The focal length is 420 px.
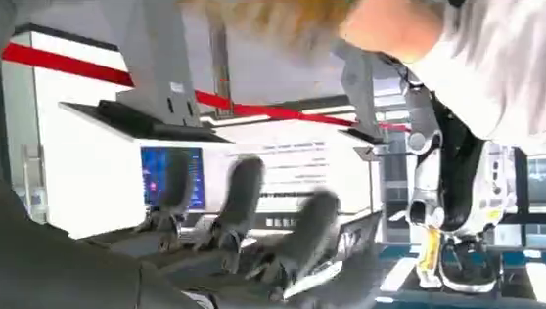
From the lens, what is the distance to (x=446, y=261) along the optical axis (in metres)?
1.803

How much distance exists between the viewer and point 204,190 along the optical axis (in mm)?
8521

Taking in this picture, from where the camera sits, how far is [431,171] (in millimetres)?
1584

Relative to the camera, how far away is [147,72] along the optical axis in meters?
1.253

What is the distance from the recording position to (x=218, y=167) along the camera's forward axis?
837.2cm
